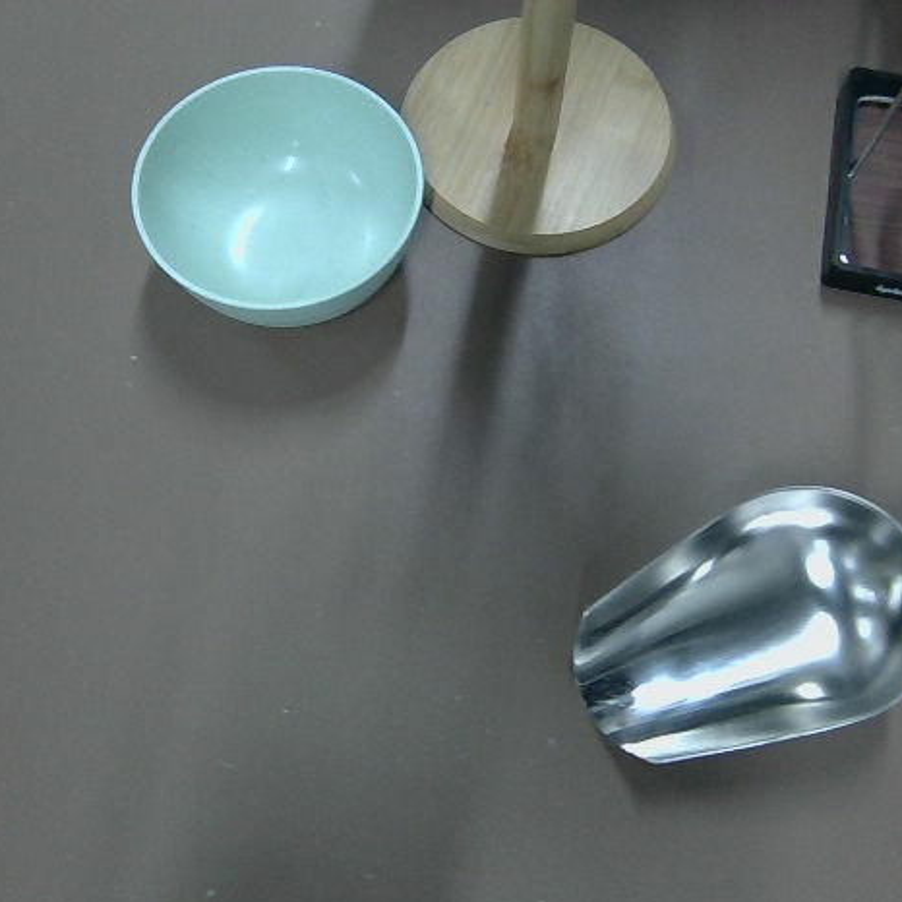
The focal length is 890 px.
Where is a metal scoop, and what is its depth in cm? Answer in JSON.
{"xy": [788, 620], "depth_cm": 38.0}
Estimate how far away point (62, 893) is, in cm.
36.3
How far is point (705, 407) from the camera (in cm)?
43.9
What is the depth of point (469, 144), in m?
0.478
